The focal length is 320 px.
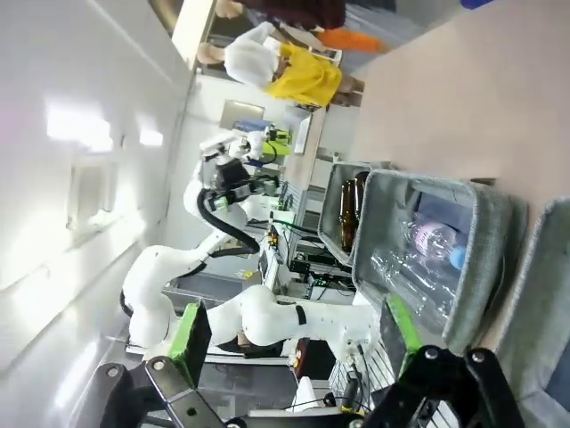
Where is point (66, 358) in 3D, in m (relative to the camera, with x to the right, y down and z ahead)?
(-1.930, 1.213, 2.199)

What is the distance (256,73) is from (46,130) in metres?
1.573

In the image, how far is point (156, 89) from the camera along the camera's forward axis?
11.948ft

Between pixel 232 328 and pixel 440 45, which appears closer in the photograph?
pixel 440 45

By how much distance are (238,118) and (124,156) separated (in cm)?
247.3

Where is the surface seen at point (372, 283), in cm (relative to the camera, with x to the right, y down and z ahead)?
(15.8, 11.6, 57.0)

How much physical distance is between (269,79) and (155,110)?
2175 mm

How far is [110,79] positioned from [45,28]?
108.6 cm

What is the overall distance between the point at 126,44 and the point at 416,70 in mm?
2941

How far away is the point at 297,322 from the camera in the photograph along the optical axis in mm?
874

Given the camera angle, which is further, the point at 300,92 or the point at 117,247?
the point at 117,247

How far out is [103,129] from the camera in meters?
2.549

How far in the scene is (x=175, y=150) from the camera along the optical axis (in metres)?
5.059

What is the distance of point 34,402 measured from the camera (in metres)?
1.627

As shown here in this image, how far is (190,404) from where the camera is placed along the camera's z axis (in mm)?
86

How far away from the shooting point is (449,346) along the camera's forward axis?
330 mm

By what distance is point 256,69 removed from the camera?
2.235m

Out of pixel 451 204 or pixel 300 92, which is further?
pixel 300 92

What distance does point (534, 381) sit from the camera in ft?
0.782

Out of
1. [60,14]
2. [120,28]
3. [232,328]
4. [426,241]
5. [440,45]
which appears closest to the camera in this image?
[426,241]

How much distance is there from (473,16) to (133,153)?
3621 mm

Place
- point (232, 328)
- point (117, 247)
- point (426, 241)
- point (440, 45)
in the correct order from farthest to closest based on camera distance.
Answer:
point (117, 247) → point (232, 328) → point (440, 45) → point (426, 241)

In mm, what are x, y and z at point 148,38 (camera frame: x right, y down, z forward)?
(-1525, -2008, 2969)
